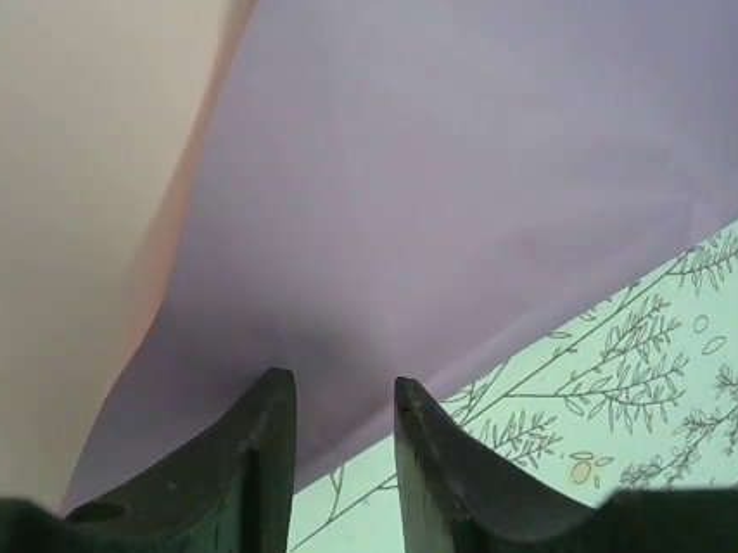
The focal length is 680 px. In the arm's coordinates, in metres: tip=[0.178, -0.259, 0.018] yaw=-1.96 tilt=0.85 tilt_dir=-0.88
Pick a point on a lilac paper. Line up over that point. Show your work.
Lilac paper: pixel (505, 94)
Going straight down, the gripper lands at: (324, 378)
Gap right in the image ≈ 0.048 m
Gap up in the image ≈ 0.066 m
Image right, in the arm's axes = (cos(yaw), sin(yaw)) = (cos(-1.96), sin(-1.96)) = (-0.379, -0.925)
Image up, in the arm's axes = (-sin(yaw), cos(yaw)) = (0.925, -0.379)
Move = gap right × image right + gap up × image up = 0.048 × (-0.379, -0.925) + 0.066 × (0.925, -0.379) = (0.043, -0.069) m
Goal = tip + move = (0.178, -0.259) + (0.043, -0.069) = (0.221, -0.328) m
Distance to move = √(0.043² + (-0.069)²) = 0.081 m
Lined up already (within 0.02 m)? 0.081 ≥ 0.02, so no
